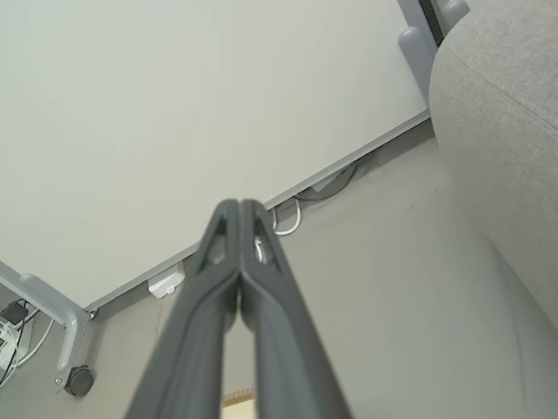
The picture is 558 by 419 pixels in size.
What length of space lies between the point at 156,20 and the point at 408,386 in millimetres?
648

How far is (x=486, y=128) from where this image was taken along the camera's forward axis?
13.10 inches

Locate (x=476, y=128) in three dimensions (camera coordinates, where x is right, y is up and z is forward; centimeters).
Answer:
(16.6, 6.9, 34.8)

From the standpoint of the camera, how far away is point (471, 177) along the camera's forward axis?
40.2 centimetres

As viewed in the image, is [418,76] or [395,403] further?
[418,76]

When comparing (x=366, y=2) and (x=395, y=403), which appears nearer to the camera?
(x=395, y=403)

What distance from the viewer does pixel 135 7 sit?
58.9cm

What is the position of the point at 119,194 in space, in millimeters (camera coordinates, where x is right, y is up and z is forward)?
(-328, 30, 789)

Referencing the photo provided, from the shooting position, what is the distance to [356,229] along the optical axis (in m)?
0.78

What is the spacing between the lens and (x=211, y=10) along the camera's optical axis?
0.61 meters

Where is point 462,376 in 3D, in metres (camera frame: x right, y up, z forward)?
(0.227, -0.208, 0.522)

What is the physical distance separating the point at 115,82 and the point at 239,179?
0.30m

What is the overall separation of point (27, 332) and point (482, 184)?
4.555 feet

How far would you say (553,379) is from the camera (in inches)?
18.53

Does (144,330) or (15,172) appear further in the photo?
(144,330)

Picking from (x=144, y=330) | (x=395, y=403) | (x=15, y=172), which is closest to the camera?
(x=395, y=403)

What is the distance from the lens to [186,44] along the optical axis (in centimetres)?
63.4

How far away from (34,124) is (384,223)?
26.12 inches

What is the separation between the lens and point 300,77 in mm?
698

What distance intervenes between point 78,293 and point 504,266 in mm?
893

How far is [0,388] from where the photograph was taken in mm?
1093

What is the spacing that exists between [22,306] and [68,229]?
2.232 ft

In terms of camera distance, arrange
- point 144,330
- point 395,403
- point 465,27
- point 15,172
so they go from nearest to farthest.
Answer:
point 465,27 < point 395,403 < point 15,172 < point 144,330
